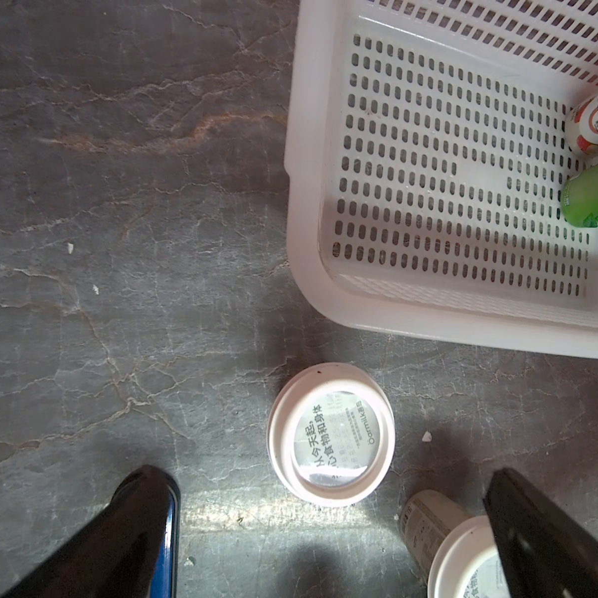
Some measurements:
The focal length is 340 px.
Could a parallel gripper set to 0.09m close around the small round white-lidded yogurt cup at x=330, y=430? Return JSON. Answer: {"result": true}
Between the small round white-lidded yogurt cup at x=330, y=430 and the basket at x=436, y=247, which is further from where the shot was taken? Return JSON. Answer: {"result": "basket"}
